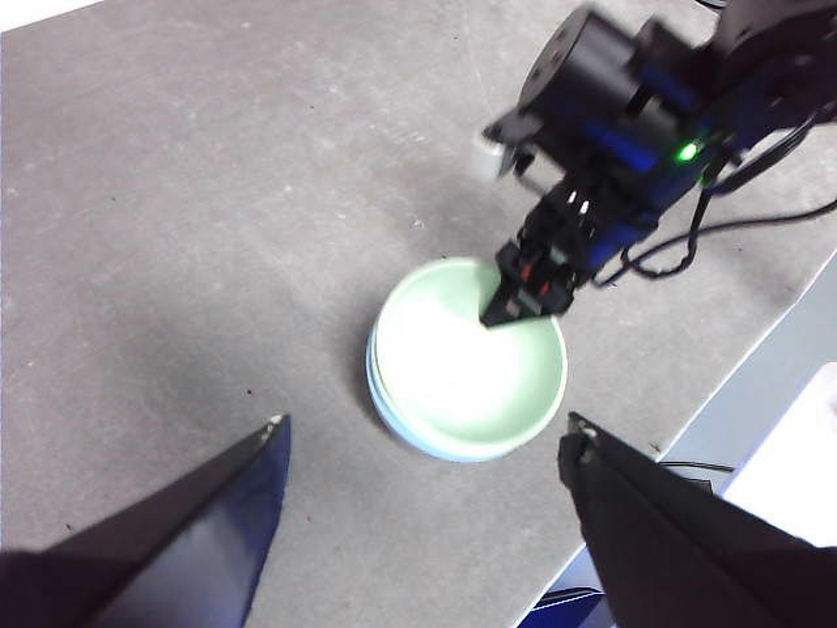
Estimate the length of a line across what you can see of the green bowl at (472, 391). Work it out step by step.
Physical span: about 14.1 cm
Edge pixels: (388, 298), (539, 430)
Span in pixels = sqrt((539 - 388)^2 + (430 - 298)^2) = 201 px
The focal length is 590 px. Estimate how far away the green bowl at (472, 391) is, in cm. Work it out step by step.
Distance = focal length * physical span / span in pixels = 590 * 14.1 / 201 = 41.4 cm
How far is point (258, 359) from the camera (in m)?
0.48
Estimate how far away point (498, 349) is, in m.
0.46
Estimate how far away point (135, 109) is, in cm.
62.0
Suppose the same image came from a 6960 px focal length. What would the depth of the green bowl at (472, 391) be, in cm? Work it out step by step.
Distance = focal length * physical span / span in pixels = 6960 * 14.1 / 201 = 488.2 cm
